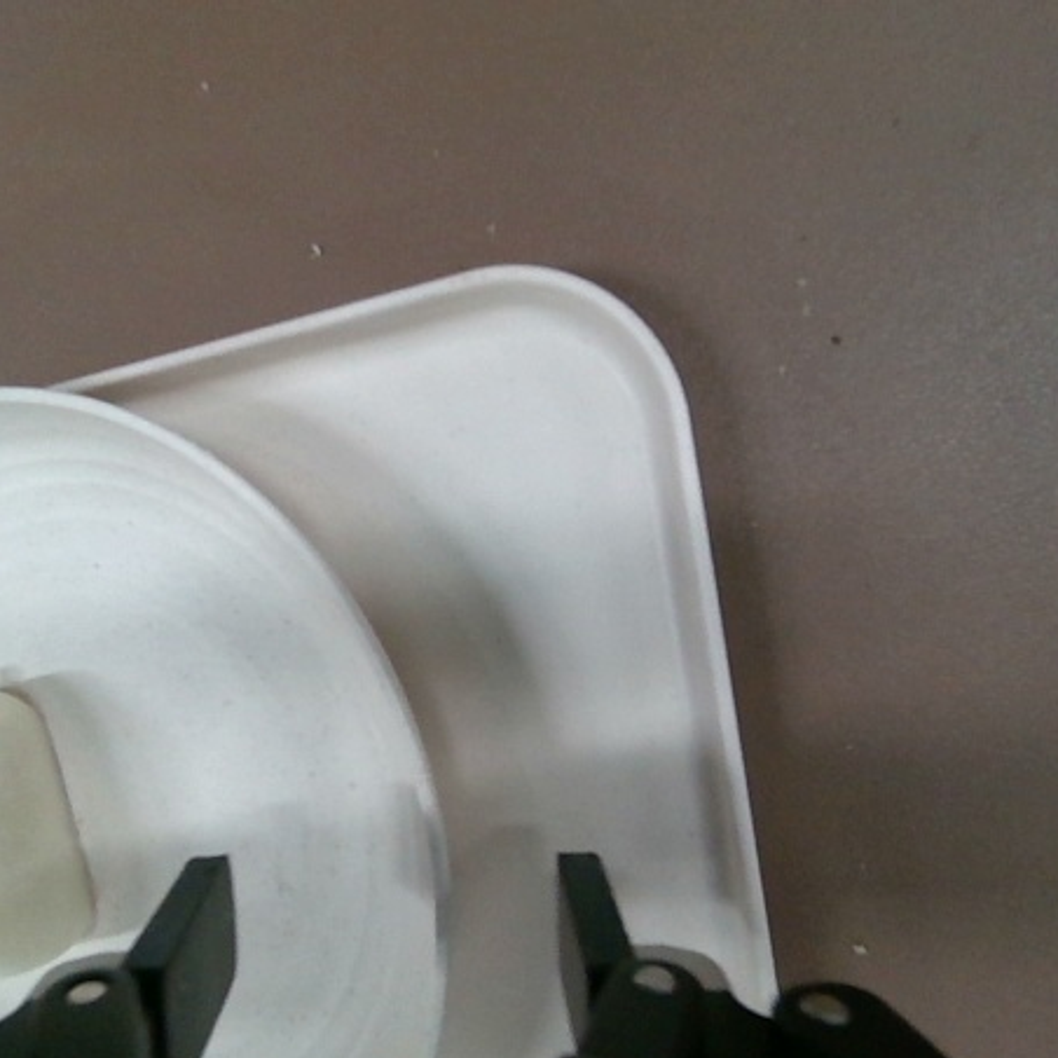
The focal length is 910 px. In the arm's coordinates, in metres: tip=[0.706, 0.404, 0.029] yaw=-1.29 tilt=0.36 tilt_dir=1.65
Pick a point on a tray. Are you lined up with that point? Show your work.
Tray: at (471, 434)
Spot straight below the gripper: (430, 859)
Error right in the picture ≈ 0.008 m
Error up in the picture ≈ 0.085 m
Picture right, in the arm's axes = (cos(yaw), sin(yaw)) = (cos(-1.29), sin(-1.29)) = (0.277, -0.961)
Picture up, in the arm's axes = (-sin(yaw), cos(yaw)) = (0.961, 0.277)
Move = error right × picture right + error up × picture up = 0.008 × (0.277, -0.961) + 0.085 × (0.961, 0.277) = (0.084, 0.016) m
Goal = tip + move = (0.706, 0.404) + (0.084, 0.016) = (0.790, 0.420) m
Distance to move = √(0.084² + 0.016²) = 0.086 m
Lined up (within 0.02 m)? 0.086 ≥ 0.02, so no
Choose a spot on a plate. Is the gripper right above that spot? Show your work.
Plate: at (29, 544)
Spot straight below the gripper: (430, 859)
Error right in the picture ≈ -0.098 m
Error up in the picture ≈ 0.064 m
Picture right, in the arm's axes = (cos(yaw), sin(yaw)) = (cos(-1.29), sin(-1.29)) = (0.277, -0.961)
Picture up, in the arm's axes = (-sin(yaw), cos(yaw)) = (0.961, 0.277)
Move = error right × picture right + error up × picture up = -0.098 × (0.277, -0.961) + 0.064 × (0.961, 0.277) = (0.034, 0.112) m
Goal = tip + move = (0.706, 0.404) + (0.034, 0.112) = (0.740, 0.516) m
Distance to move = √(0.034² + 0.112²) = 0.117 m
Lined up (within 0.02 m)? 0.117 ≥ 0.02, so no
